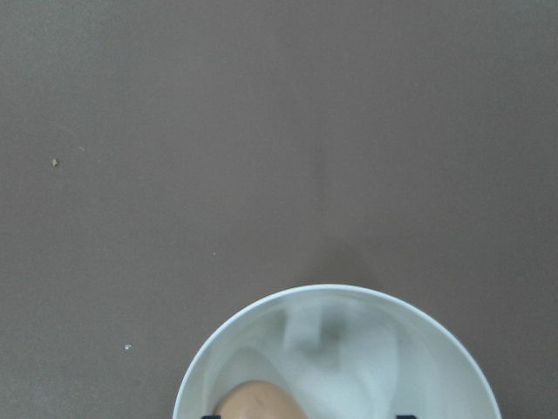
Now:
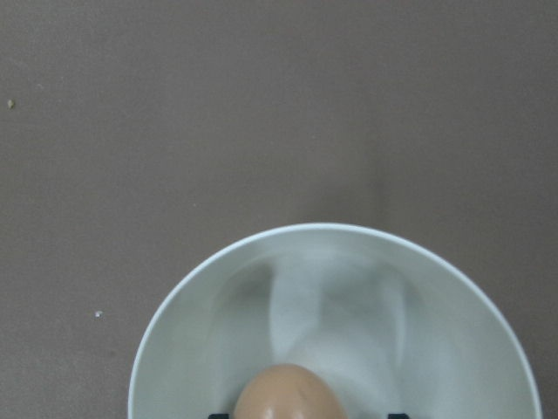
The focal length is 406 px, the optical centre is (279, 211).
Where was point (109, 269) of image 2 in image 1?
[138, 308]
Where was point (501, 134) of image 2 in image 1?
[471, 200]
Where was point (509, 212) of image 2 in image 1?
[478, 265]
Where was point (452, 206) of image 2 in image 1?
[431, 259]
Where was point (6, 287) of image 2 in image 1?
[45, 323]
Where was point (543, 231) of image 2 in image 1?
[506, 281]
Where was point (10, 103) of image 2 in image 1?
[54, 162]
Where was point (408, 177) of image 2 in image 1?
[395, 234]
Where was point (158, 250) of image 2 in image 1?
[181, 292]
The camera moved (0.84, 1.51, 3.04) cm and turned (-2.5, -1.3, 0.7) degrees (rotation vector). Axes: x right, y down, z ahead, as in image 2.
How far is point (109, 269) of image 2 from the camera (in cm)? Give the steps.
In image 1: (138, 308)
Lens distortion: small
With the camera's turn undone = (138, 308) rotated by (2.5, 1.3, -0.7) degrees = (151, 290)
Disparity in x = 151 - 109 = 42 px
Pixels from centre = 151 - 279 = -128 px
Depth = (focal length × move right - pixels from centre × move ahead) / disparity = (406 × 0.84 - (-128) × 3.04) / 42 = (341.04 - (-389.12)) / 42 = 730.16 / 42 = 17.4 cm
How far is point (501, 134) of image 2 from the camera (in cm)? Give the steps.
In image 1: (471, 200)
Lens distortion: small
With the camera's turn undone = (471, 200) rotated by (2.5, 1.3, -0.7) degrees = (483, 180)
Disparity in y = 180 - 134 = 46 px
Pixels from centre = 180 - 211 = -31 px
Depth = (focal length × move down - pixels from centre × move ahead) / disparity = (406 × 1.51 - (-31) × 3.04) / 46 = (613.06 - (-94.24)) / 46 = 707.3 / 46 = 15.4 cm
